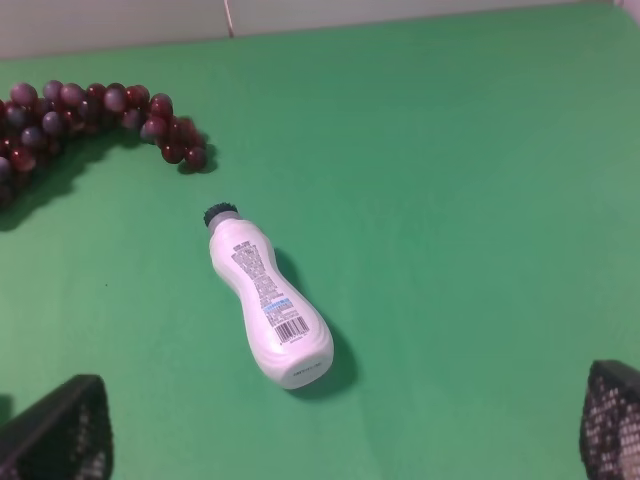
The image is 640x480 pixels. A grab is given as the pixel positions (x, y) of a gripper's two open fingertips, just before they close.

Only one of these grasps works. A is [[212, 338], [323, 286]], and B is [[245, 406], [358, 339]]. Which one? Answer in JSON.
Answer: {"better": "A", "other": "off_balance"}

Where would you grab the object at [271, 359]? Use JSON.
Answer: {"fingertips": [[222, 311], [298, 278]]}

